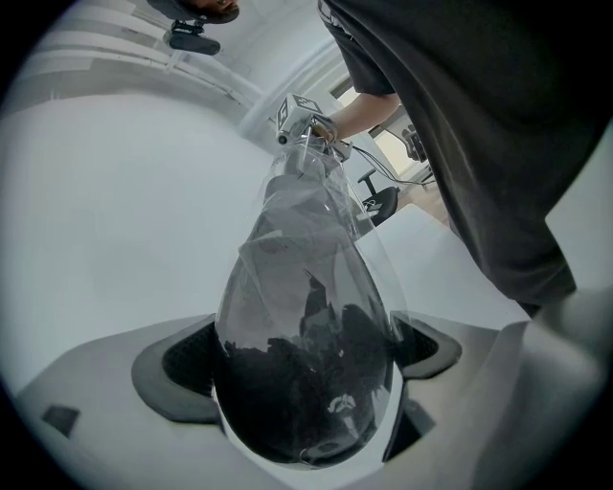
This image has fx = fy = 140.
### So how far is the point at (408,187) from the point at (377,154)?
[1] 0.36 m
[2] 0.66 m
[2]

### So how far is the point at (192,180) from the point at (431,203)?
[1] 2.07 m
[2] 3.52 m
[1]

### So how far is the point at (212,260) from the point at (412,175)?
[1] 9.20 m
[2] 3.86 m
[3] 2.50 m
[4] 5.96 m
[3]

